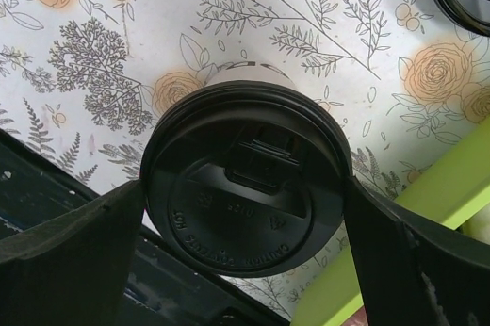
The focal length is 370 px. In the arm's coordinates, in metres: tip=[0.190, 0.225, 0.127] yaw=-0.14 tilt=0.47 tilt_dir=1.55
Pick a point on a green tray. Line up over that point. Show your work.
Green tray: pixel (473, 185)
Spot straight below the gripper: (242, 188)
Error right in the picture ≈ 0.119 m
Error up in the picture ≈ -0.022 m
Picture right, in the arm's axes = (cos(yaw), sin(yaw)) = (cos(-0.14), sin(-0.14)) = (0.990, -0.140)
Picture up, in the arm's axes = (-sin(yaw), cos(yaw)) = (0.140, 0.990)
Move = error right × picture right + error up × picture up = 0.119 × (0.990, -0.140) + (-0.022) × (0.140, 0.990) = (0.115, -0.038) m
Target = tip + move = (0.190, 0.225) + (0.115, -0.038) = (0.305, 0.187) m
Length of the move = √(0.115² + (-0.038)²) = 0.121 m
Already lined up (within 0.02 m)? 0.121 ≥ 0.02, so no
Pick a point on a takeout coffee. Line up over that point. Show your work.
Takeout coffee: pixel (227, 231)
Spot straight below the gripper: (242, 188)
Error right in the picture ≈ -0.006 m
Error up in the picture ≈ -0.020 m
Picture right, in the arm's axes = (cos(yaw), sin(yaw)) = (cos(-0.14), sin(-0.14)) = (0.990, -0.140)
Picture up, in the arm's axes = (-sin(yaw), cos(yaw)) = (0.140, 0.990)
Move = error right × picture right + error up × picture up = -0.006 × (0.990, -0.140) + (-0.020) × (0.140, 0.990) = (-0.009, -0.019) m
Target = tip + move = (0.190, 0.225) + (-0.009, -0.019) = (0.181, 0.206) m
Length of the move = √((-0.009)² + (-0.019)²) = 0.021 m
Already lined up (within 0.02 m)? 0.021 ≥ 0.02, so no
